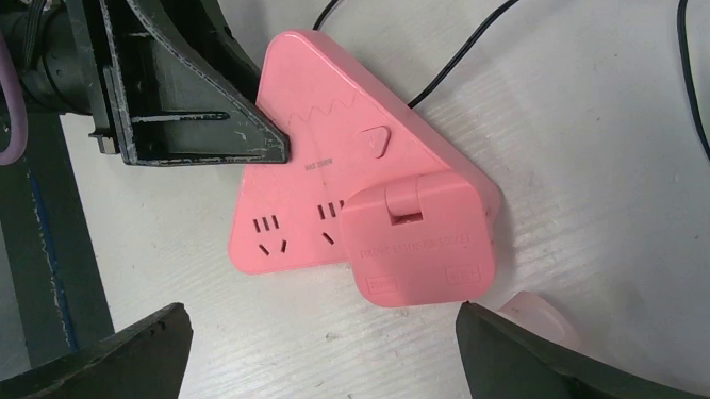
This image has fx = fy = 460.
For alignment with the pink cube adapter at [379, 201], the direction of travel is right.
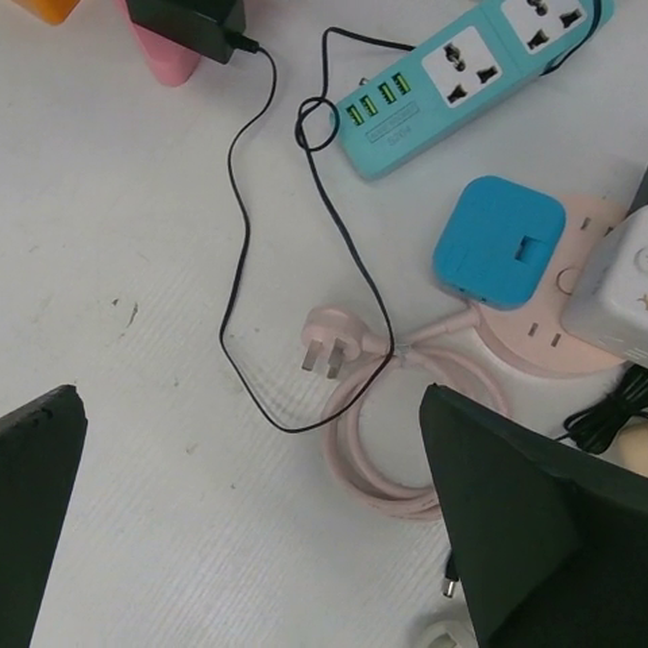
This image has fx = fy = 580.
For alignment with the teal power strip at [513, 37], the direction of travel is right.
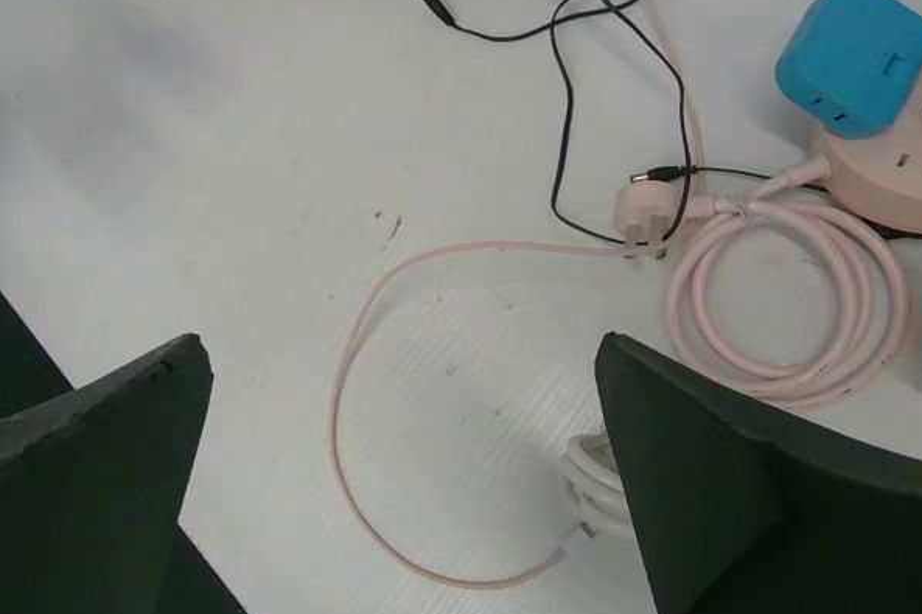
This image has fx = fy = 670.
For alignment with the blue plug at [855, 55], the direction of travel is right.
